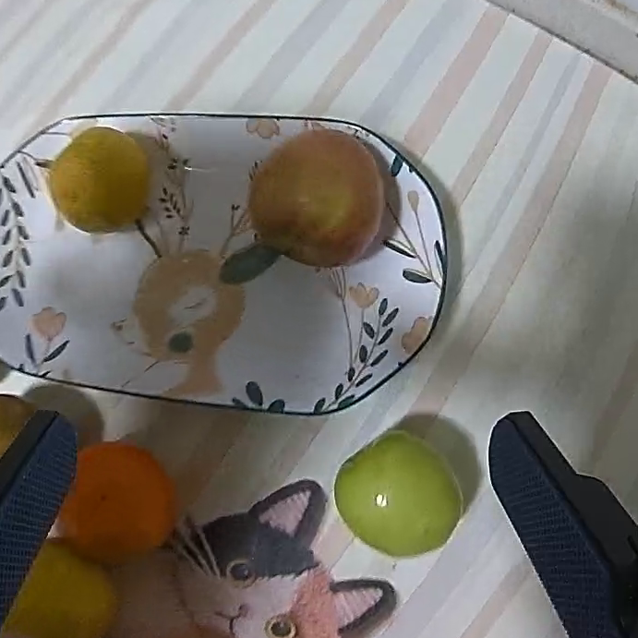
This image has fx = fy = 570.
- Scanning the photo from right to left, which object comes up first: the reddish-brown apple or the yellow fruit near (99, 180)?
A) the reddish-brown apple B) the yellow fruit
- A) the reddish-brown apple
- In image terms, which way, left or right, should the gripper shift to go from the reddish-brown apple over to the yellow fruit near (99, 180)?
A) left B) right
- A) left
